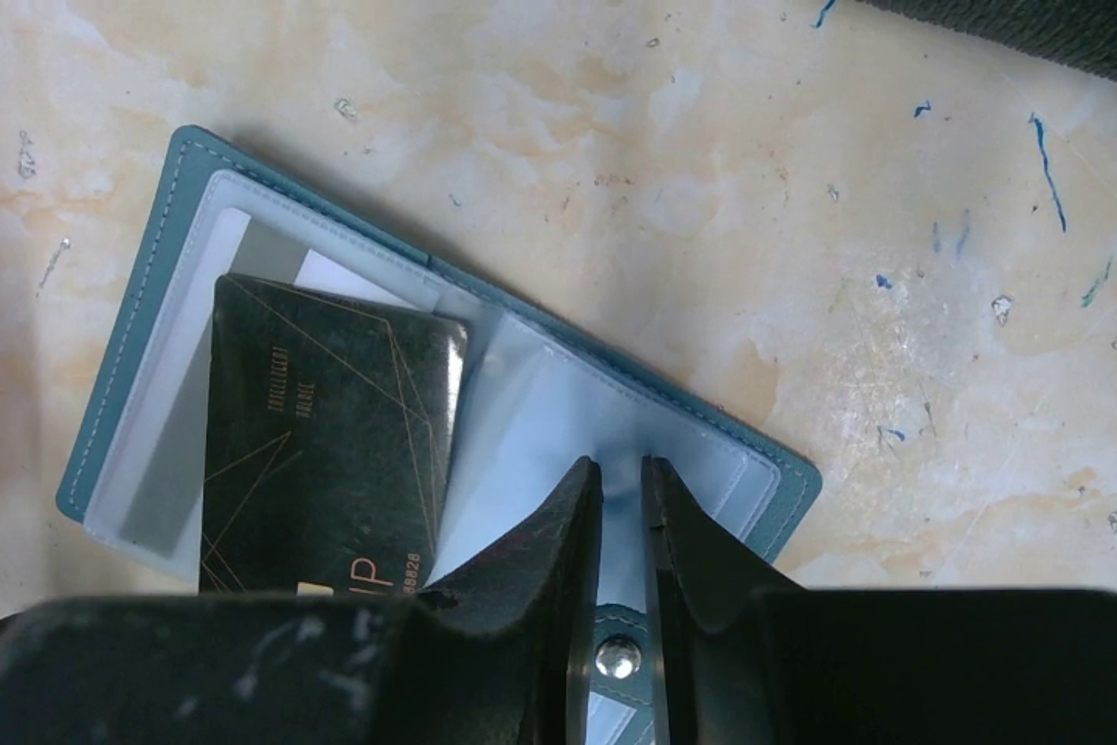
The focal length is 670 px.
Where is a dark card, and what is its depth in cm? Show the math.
Position in the image: (337, 368)
Opposite edges: (206, 431), (450, 444)
Size in the image = sqrt((450 - 206)**2 + (444 - 431)**2) = 244 px
True size ~ 5.4 cm
Distance from the camera = focal length * true size / size in the image = 670 * 5.4 / 244 = 14.8 cm
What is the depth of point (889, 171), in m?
0.14
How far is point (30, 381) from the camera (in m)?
0.17
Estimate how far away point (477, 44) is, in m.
0.14
